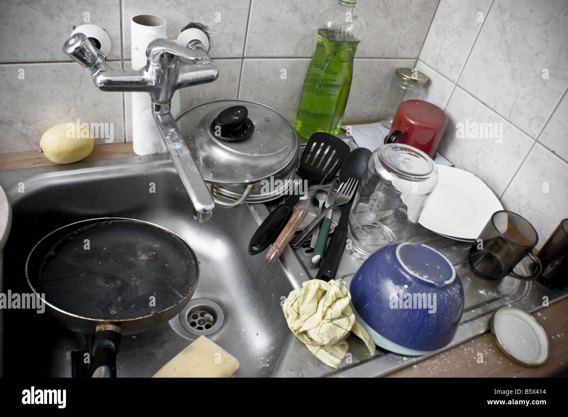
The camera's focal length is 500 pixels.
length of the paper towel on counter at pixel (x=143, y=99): 19.9 cm
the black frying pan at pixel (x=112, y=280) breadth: 22.5 cm
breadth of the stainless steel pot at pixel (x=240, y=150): 18.7 cm
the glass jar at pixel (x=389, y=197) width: 9.9 cm
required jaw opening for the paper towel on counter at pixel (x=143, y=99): 6.4 cm
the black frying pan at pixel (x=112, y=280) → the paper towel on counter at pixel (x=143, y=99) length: 25.7 cm
